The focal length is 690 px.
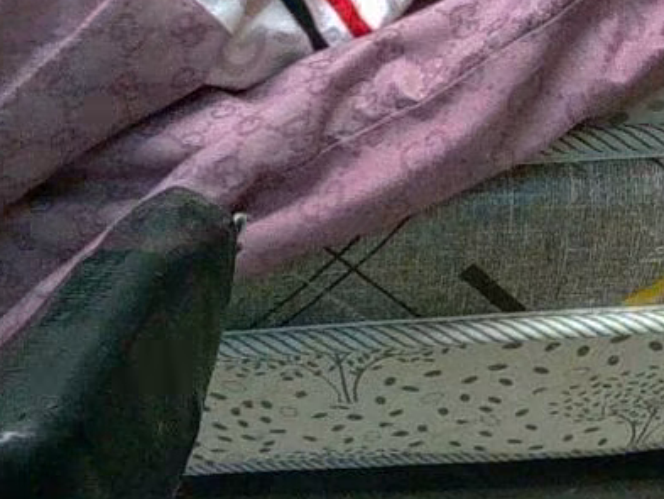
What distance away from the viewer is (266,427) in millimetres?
339

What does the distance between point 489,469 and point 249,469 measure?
131mm

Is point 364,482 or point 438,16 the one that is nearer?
point 438,16

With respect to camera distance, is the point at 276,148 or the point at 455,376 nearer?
the point at 276,148

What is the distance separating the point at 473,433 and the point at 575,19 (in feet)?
0.725

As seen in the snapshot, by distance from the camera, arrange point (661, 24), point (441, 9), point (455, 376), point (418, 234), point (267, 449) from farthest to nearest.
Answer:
1. point (267, 449)
2. point (455, 376)
3. point (418, 234)
4. point (441, 9)
5. point (661, 24)

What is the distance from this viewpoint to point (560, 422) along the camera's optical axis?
32.9cm

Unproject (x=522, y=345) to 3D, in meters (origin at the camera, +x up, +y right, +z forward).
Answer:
(-0.039, 0.078, 0.278)

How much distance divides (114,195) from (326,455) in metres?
0.201

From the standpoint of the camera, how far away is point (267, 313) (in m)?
0.262

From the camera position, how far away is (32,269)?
0.755ft

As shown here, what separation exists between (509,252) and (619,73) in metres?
0.078

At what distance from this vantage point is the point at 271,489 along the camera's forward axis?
403 mm

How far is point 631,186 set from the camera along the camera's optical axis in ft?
0.764

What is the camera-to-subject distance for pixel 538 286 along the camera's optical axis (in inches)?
10.06

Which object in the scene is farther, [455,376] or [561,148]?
[455,376]

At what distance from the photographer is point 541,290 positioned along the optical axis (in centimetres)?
25.7

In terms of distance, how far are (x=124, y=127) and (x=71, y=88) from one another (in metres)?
0.021

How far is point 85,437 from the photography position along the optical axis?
2.40 inches

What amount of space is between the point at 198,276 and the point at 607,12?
0.515ft

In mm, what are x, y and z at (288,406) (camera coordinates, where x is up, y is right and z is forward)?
(-70, -19, 322)

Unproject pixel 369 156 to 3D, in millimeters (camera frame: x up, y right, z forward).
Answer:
(28, 12, 209)

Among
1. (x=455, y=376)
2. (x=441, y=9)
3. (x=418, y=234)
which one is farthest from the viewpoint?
(x=455, y=376)
